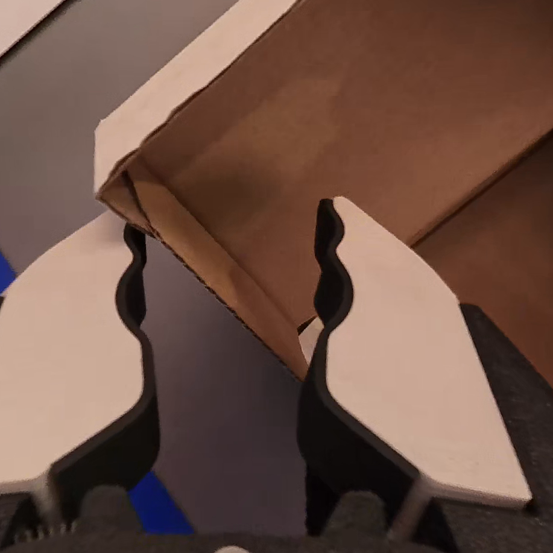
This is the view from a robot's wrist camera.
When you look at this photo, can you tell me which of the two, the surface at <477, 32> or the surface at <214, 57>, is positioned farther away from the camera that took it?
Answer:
The farther one is the surface at <477, 32>.
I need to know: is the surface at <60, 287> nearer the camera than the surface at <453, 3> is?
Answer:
yes
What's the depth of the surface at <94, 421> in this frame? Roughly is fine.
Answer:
7 cm from the camera.
